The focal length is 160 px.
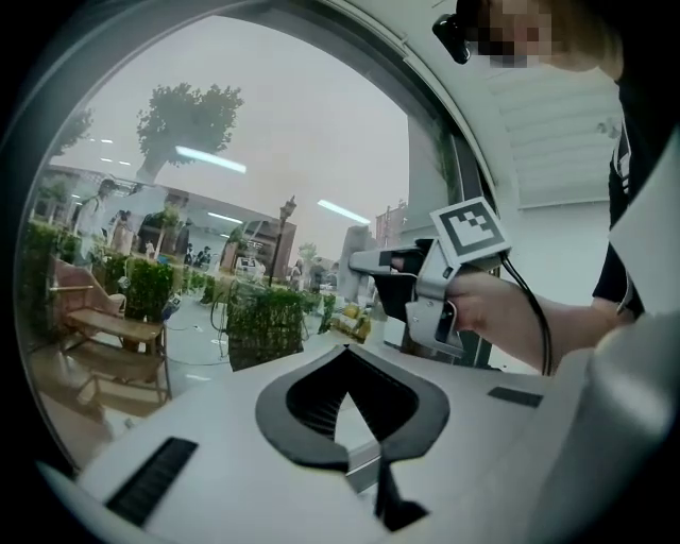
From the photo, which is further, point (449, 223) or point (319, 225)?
point (319, 225)

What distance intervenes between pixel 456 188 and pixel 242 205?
4.088 ft

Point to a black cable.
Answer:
(543, 320)

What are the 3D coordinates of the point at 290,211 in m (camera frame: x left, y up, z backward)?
(0.170, 0.193, -0.509)

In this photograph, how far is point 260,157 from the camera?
493mm

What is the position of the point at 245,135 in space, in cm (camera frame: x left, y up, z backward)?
(37.1, 52.2, -46.0)

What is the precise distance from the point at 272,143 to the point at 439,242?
69.9 centimetres

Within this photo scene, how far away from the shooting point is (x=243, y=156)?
1.525 ft

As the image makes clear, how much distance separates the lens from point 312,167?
0.572 m

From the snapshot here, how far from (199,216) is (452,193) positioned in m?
1.365

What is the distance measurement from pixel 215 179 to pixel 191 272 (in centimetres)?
32.5

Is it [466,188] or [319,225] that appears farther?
[466,188]

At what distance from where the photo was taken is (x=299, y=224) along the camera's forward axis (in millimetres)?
517

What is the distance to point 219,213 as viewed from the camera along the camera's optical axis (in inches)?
16.55

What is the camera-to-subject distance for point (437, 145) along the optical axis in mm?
1014

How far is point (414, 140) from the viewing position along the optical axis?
89.4 centimetres

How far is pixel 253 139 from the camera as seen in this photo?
47.5cm

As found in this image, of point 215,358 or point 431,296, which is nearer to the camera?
point 431,296
